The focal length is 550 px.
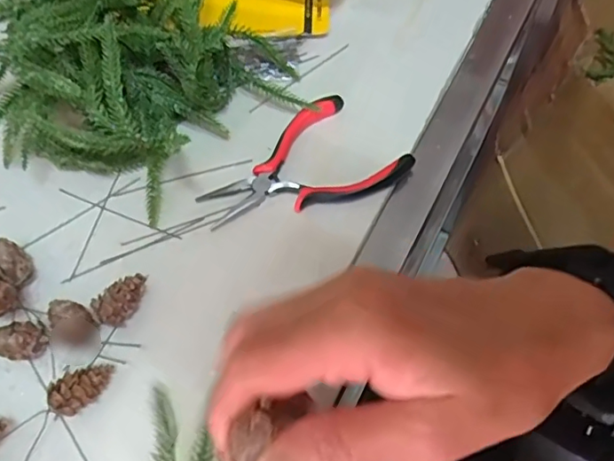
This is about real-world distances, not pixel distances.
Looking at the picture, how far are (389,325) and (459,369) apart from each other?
0.085ft

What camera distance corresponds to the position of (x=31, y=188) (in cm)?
39.4

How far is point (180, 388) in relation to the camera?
33.2 centimetres

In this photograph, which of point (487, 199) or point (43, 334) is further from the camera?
point (487, 199)

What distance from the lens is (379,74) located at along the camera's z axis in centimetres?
46.1

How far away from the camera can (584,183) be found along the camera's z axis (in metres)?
0.795

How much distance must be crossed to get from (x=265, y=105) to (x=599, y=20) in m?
1.010

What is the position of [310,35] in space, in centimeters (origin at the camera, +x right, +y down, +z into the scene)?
(0.2, -15.6, 44.3)

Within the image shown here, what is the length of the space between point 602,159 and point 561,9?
26.9cm

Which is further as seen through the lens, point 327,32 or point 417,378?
point 327,32

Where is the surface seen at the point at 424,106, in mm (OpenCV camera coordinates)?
(100, -105, 469)

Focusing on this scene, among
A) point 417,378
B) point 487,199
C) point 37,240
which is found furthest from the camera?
point 487,199

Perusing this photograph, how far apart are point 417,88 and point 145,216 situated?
0.811ft

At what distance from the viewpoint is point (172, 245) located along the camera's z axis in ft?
1.212

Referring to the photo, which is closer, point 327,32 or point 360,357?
point 360,357

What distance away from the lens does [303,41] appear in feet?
1.447

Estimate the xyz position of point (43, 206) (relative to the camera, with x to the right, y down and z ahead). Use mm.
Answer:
(-185, -17, 388)

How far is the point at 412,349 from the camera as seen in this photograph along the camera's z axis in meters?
0.176

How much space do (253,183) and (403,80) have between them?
0.172 m

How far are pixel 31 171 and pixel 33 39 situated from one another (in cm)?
9.6

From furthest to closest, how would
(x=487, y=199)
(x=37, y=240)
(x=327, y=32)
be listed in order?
(x=487, y=199), (x=327, y=32), (x=37, y=240)

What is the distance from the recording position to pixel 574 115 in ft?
2.658

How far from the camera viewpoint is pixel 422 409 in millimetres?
177
